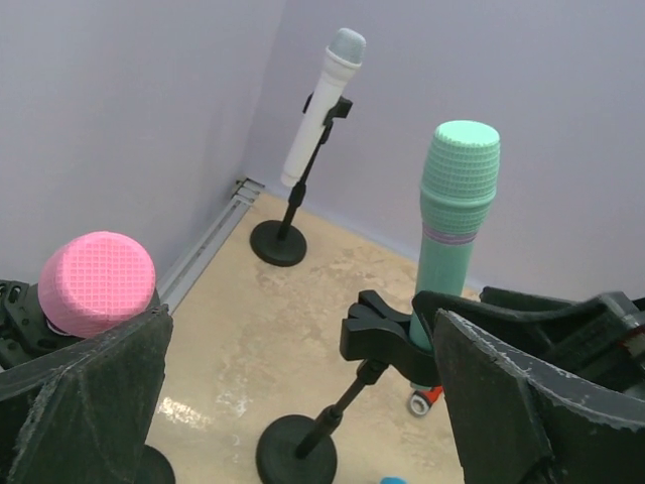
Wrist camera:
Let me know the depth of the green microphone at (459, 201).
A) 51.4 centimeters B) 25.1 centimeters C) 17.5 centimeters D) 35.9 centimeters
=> B)
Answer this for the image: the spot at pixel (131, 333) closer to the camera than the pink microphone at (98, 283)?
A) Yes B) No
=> A)
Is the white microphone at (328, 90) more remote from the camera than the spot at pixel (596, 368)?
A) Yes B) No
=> A)
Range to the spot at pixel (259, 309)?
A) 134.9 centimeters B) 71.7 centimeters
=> B)
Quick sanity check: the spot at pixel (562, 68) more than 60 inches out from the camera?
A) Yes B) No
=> B)
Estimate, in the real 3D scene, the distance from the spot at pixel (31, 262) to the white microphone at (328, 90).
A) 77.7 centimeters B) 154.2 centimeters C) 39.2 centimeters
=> C)
